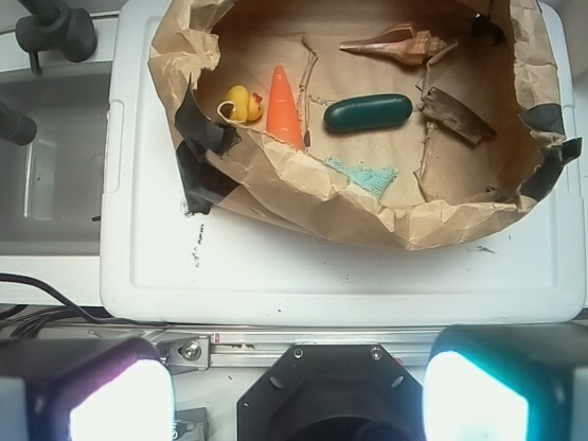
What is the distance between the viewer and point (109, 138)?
30.3 cm

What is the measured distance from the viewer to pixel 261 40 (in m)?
0.314

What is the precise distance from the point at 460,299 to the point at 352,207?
166mm

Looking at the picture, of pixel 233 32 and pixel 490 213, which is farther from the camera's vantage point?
pixel 233 32

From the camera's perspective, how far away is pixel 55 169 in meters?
0.309

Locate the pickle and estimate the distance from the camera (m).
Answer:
(368, 113), 0.288 m

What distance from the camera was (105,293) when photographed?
28.7 cm

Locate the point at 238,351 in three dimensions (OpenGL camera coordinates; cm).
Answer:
(-4.6, -10.8, -28.3)

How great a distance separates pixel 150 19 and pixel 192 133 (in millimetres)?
206

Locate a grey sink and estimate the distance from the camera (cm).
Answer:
(30, 177), 30.8 cm

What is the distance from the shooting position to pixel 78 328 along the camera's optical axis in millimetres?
289

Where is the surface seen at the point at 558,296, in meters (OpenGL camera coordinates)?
(0.229, -0.065, -0.288)

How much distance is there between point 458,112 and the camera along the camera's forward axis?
0.940ft

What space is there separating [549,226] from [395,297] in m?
0.151

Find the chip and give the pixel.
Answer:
[458, 116]

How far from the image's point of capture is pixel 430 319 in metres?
0.286

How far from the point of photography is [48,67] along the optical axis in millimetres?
320

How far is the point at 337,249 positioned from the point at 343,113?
111 mm

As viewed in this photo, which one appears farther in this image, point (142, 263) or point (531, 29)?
point (142, 263)

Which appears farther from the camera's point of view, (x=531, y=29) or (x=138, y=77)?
(x=138, y=77)
